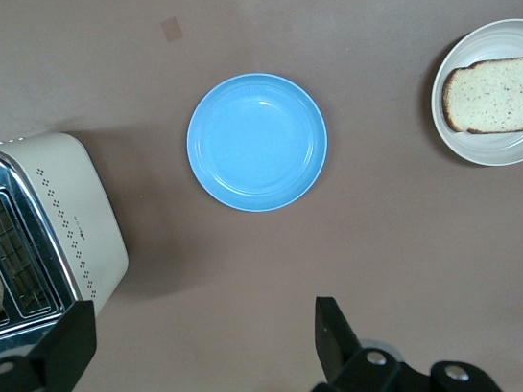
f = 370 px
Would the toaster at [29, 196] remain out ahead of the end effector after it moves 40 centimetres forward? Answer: no
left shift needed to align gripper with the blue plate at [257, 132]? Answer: no
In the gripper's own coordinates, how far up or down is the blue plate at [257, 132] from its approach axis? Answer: 7.7 centimetres up
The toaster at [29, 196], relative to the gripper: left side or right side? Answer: left
